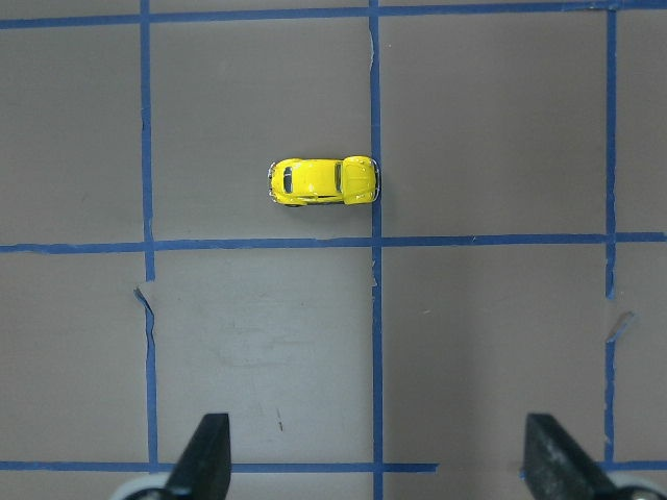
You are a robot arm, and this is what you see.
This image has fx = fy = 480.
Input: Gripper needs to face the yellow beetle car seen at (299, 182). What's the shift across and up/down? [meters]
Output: left by 0.050, up by 0.089
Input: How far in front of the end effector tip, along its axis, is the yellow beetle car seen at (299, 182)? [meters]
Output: 0.319
